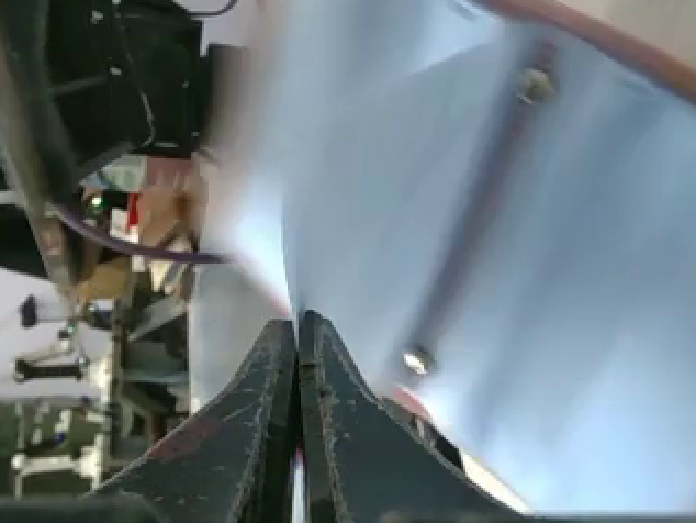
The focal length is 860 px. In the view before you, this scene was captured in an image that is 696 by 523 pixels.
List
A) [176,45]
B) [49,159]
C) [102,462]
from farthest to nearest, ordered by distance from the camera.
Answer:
1. [102,462]
2. [176,45]
3. [49,159]

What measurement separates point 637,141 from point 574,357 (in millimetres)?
41

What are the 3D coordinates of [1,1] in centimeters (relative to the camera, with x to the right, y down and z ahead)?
(-9.4, -7.1, 22.7)

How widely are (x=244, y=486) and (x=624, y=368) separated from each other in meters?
0.094

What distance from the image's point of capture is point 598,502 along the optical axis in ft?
0.527

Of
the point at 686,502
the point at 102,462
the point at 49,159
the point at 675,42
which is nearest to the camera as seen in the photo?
the point at 686,502

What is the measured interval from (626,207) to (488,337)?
38 mm

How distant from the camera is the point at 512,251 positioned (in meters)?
0.162

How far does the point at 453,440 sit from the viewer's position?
17.8cm

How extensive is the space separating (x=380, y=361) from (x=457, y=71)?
0.063 metres

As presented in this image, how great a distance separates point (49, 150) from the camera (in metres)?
0.217

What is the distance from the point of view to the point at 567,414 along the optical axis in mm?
162

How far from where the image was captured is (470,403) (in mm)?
175

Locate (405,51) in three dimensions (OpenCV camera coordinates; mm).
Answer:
(11, -42, 171)

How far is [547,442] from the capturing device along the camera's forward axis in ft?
0.542

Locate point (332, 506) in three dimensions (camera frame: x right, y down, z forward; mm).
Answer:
(-1, 21, 75)

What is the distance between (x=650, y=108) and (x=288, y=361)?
73 mm

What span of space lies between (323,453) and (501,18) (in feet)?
0.307

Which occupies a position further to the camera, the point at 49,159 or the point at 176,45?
the point at 176,45

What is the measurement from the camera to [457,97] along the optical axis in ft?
0.529

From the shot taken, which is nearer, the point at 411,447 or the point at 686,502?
the point at 411,447

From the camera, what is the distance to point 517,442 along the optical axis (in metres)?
0.170

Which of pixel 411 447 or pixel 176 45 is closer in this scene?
pixel 411 447
